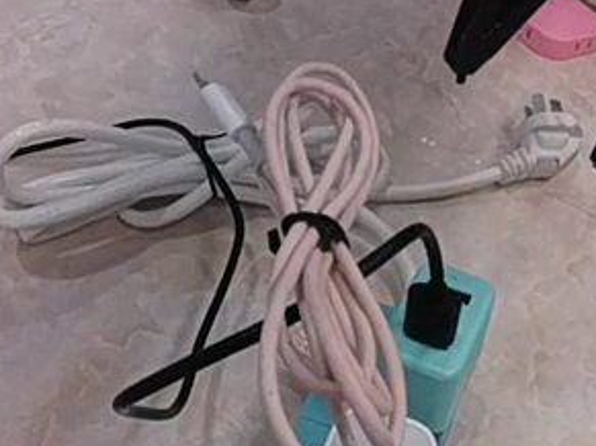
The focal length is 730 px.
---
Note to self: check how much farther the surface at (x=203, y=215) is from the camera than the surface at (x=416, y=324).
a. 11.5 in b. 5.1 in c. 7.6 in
b
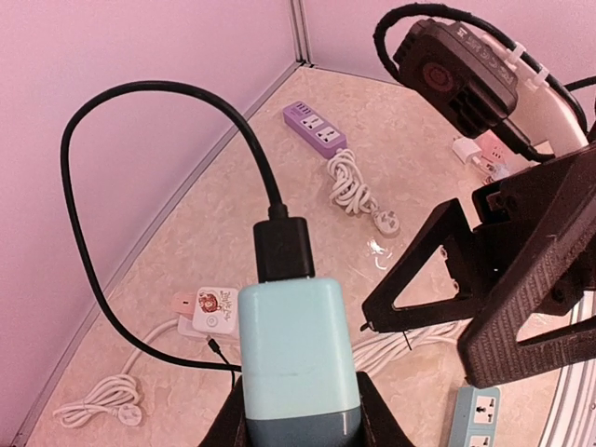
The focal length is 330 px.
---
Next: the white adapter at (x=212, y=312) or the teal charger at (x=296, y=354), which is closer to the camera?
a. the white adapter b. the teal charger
b
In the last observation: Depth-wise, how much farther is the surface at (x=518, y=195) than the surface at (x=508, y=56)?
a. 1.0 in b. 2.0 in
a
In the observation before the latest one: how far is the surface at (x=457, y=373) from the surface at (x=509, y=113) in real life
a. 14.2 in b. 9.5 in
b
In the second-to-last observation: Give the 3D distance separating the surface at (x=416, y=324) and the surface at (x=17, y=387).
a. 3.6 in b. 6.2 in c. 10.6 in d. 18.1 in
b
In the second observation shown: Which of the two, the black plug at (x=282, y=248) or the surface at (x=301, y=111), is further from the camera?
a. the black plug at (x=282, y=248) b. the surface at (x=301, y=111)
b
